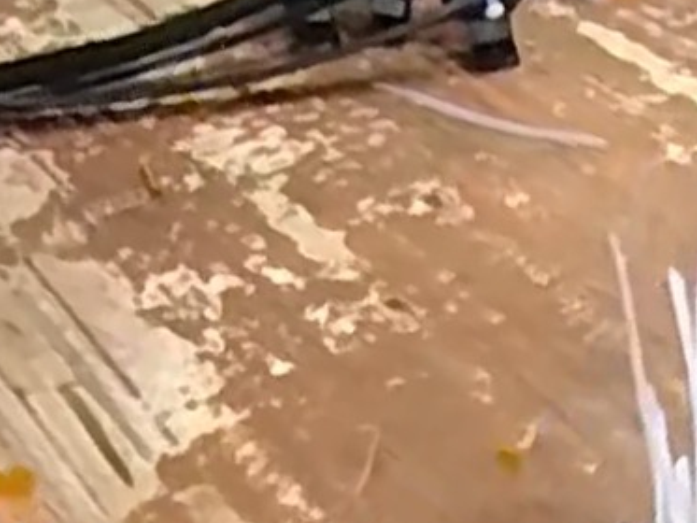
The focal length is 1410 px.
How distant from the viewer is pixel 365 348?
2.031ft

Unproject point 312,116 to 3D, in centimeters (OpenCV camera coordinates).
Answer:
(-1.9, -7.9, 78.3)

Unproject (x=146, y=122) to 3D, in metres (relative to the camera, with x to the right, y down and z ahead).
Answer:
(-0.109, -0.074, 0.775)

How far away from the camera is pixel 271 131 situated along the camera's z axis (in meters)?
0.77

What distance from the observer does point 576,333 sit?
63.3cm

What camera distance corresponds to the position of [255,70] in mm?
823

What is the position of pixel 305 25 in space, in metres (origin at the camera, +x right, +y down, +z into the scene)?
(-0.025, -0.138, 0.844)

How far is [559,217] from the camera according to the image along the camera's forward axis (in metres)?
0.70

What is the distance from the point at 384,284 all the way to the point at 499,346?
65 millimetres

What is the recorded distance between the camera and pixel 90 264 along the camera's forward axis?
2.167ft

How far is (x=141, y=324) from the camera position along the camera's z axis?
62.6 centimetres

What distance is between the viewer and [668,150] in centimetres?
76.1

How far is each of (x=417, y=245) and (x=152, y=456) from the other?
185 millimetres

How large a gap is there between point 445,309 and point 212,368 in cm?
11.3

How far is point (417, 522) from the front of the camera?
53.5cm
